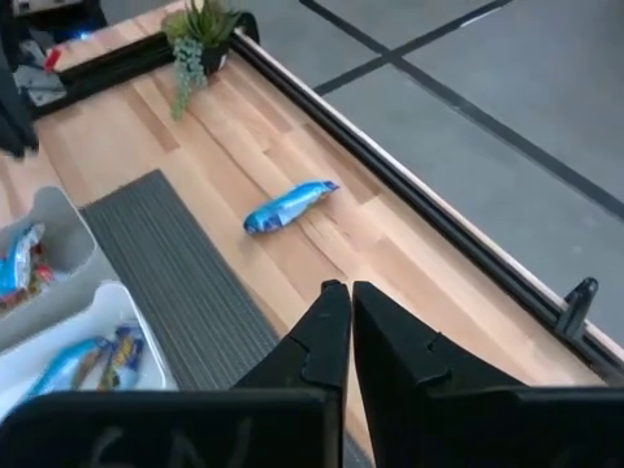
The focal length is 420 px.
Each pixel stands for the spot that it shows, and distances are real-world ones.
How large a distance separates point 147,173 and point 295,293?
0.284 m

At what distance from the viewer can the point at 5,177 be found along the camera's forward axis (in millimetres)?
605

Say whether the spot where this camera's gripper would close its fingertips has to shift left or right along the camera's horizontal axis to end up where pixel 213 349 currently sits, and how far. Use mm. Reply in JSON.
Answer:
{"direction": "left", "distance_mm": 116}

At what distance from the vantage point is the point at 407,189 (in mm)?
545

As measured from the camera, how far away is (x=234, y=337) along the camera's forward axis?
1.498 ft

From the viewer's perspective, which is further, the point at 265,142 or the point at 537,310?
the point at 265,142

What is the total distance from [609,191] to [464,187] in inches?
21.45

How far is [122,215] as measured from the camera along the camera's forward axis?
55.7cm

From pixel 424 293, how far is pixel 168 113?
0.475m

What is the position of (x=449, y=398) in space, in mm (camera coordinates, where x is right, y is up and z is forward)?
(18, -21, 55)

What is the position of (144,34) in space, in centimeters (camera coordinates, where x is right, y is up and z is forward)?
(-30.9, 37.0, 78.3)

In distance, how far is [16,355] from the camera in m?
0.402

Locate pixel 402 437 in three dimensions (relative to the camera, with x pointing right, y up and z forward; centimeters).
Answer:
(1.5, -3.3, 6.9)

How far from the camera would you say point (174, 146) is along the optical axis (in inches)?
24.57

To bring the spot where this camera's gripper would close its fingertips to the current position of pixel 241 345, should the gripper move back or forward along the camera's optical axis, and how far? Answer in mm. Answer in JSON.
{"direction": "forward", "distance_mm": 342}

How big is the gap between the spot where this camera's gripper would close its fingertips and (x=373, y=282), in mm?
383

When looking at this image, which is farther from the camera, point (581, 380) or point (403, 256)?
point (403, 256)

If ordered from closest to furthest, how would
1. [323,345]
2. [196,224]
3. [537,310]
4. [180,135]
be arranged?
[323,345], [537,310], [196,224], [180,135]

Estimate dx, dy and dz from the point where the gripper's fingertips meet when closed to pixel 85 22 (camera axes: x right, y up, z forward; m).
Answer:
(-0.157, 0.153, 0.161)

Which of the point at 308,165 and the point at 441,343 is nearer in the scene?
the point at 441,343

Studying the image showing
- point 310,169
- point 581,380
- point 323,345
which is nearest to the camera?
point 323,345

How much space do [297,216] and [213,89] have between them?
0.305 m

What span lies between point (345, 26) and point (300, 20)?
0.835 feet

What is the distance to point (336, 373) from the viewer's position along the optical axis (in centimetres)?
6.3

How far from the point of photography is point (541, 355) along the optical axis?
0.428 meters

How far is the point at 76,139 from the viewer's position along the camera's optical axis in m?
0.643

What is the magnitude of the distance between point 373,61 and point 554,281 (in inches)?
52.99
